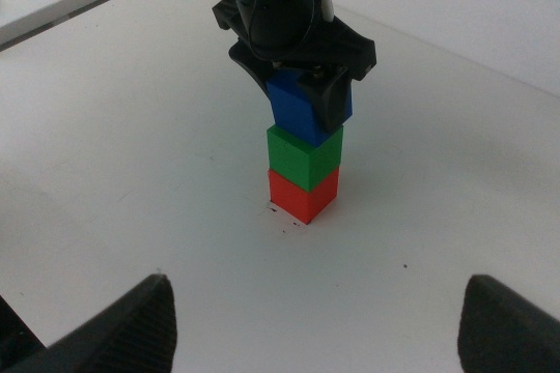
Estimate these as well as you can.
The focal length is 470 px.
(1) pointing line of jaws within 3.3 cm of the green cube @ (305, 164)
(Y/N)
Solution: N
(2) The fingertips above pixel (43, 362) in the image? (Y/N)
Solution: Y
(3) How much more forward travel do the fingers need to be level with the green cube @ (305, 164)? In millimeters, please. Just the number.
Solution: 286
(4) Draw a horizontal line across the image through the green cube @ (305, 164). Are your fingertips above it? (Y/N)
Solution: N
